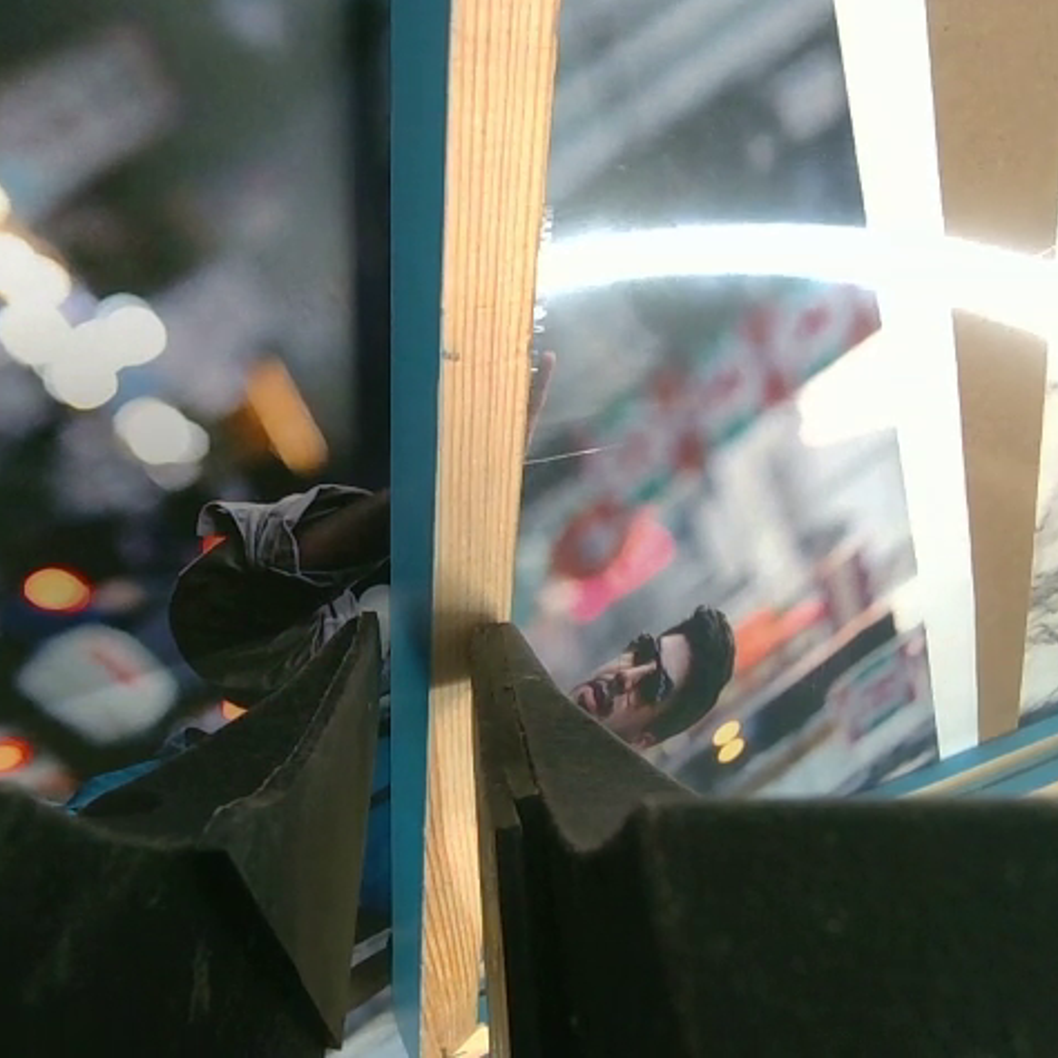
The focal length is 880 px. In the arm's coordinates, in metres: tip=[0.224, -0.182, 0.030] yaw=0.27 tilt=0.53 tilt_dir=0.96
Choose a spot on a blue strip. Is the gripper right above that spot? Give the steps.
Blue strip: pixel (429, 47)
Going straight down, the gripper lands at: (425, 635)
Gap right in the picture ≈ 0.005 m
Gap up in the picture ≈ 0.089 m
Picture right, in the arm's axes = (cos(yaw), sin(yaw)) = (cos(0.27), sin(0.27)) = (0.964, 0.267)
Picture up, in the arm's axes = (-sin(yaw), cos(yaw)) = (-0.267, 0.964)
Move = gap right × picture right + gap up × picture up = 0.005 × (0.964, 0.267) + 0.089 × (-0.267, 0.964) = (-0.019, 0.087) m
Goal = tip + move = (0.224, -0.182) + (-0.019, 0.087) = (0.205, -0.095) m
Distance to move = √((-0.019)² + 0.087²) = 0.089 m
Lined up (within 0.02 m)? 0.089 ≥ 0.02, so no
